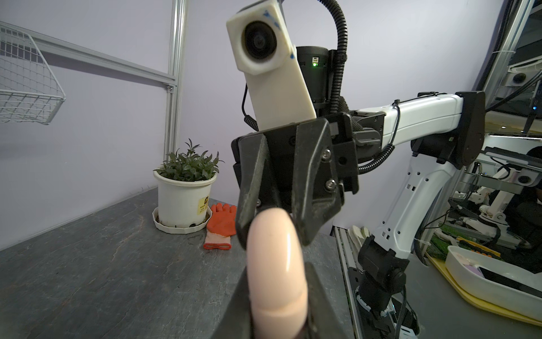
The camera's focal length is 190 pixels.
Query: What is the depth value of the surface at [487, 308] (centimeters)? Tell me briefly.
Result: Estimated at 49.5 cm.
Query: Compare the surface at [329, 247] with the surface at [206, 276]: which one is closer to the camera? Tell me briefly.
Result: The surface at [206, 276], I think.
Query: I need to know which is nearer the camera, the surface at [338, 70] or the surface at [153, 307]. Answer in a sentence.
Result: The nearer one is the surface at [338, 70].
Query: Please tell me the depth of the surface at [167, 272] as seen from the camera. Report lengths in centimeters. Tell me briefly.
Result: Looks like 40.7 cm.
Query: Could you estimate how far the surface at [447, 115] is from the camera (centimeters)? Answer in a sentence.
Result: The surface at [447, 115] sits about 31.7 cm away.
Query: How distant is the surface at [338, 70] from the surface at [153, 307] (centimeters)? Tell me briefly.
Result: 45.6 cm or so.
